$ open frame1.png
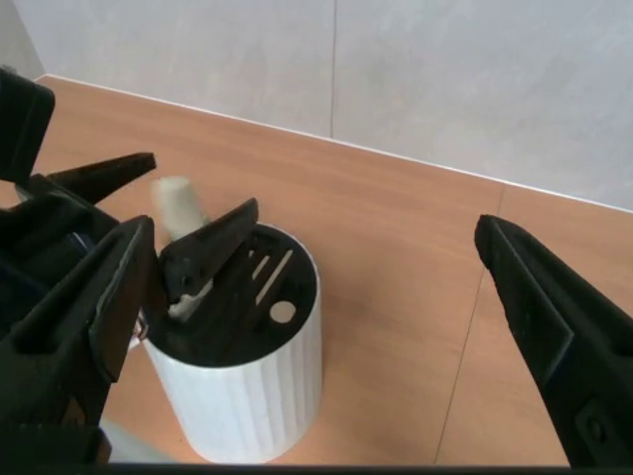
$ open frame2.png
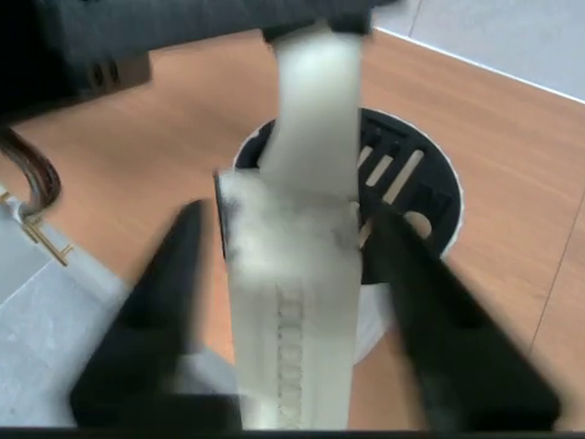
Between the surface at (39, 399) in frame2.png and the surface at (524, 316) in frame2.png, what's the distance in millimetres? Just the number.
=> 1299
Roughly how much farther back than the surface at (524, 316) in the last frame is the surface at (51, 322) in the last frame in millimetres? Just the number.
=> 801
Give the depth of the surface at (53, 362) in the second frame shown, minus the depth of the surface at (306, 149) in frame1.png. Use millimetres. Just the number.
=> 377
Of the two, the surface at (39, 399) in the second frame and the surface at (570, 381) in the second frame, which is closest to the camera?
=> surface at (570, 381) in the second frame
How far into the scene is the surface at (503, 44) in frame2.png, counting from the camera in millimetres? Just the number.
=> 614
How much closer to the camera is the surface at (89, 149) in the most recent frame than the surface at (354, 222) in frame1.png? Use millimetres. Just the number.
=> 144
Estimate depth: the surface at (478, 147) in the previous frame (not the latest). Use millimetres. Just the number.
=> 708
